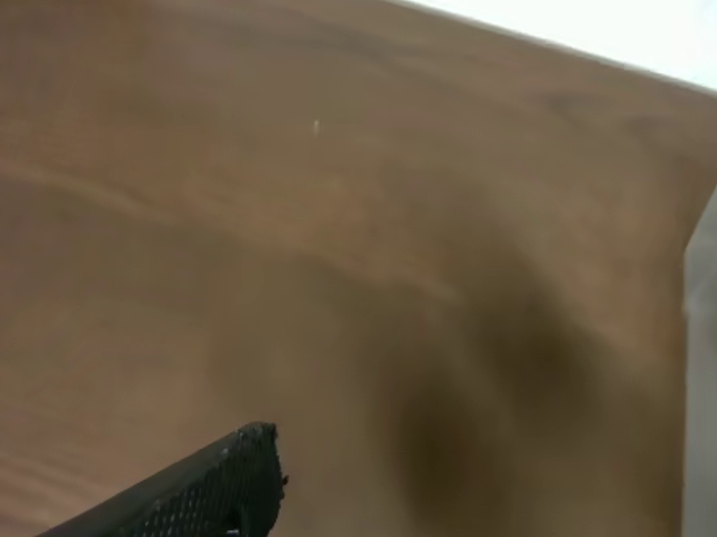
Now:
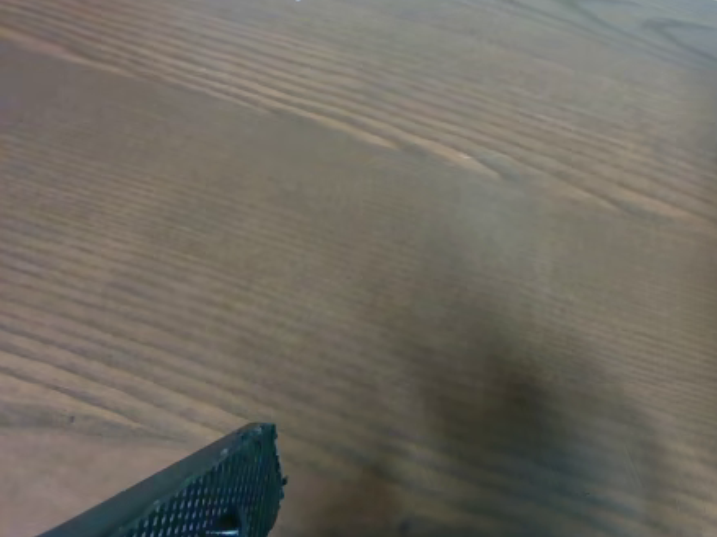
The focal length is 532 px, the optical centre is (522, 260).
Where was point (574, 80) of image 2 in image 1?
[552, 197]
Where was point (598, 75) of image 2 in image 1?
[574, 189]
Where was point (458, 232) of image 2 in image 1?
[442, 364]
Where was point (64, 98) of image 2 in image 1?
[137, 249]
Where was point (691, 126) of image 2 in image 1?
[652, 240]
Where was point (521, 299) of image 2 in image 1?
[489, 425]
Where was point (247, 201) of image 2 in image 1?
[279, 342]
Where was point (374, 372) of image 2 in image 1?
[374, 494]
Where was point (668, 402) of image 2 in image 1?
[596, 515]
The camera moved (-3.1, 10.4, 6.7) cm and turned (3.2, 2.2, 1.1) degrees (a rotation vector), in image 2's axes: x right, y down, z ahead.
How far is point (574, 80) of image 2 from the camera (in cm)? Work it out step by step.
In image 1: (552, 197)
Lens distortion: small
Corrected for the turn = (552, 197) rotated by (-3.2, -2.2, -1.1) degrees = (531, 227)
Shift in y = 227 − 80 = 147 px
Pixels from centre = 227 − 260 = -33 px
Depth = (focal length × move down − pixels from centre × move ahead) ÷ shift = (532 × 10.4 − (-33) × 6.7) ÷ 147 = (5532.8 − (-221.1)) ÷ 147 = 5753.9 ÷ 147 = 39.1 cm
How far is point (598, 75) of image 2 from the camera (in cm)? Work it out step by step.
In image 1: (574, 189)
Lens distortion: small
Corrected for the turn = (574, 189) rotated by (-3.2, -2.2, -1.1) degrees = (552, 218)
Shift in y = 218 − 75 = 143 px
Pixels from centre = 218 − 260 = -42 px
Depth = (focal length × move down − pixels from centre × move ahead) ÷ shift = (532 × 10.4 − (-42) × 6.7) ÷ 143 = (5532.8 − (-281.4)) ÷ 143 = 5814.2 ÷ 143 = 40.7 cm
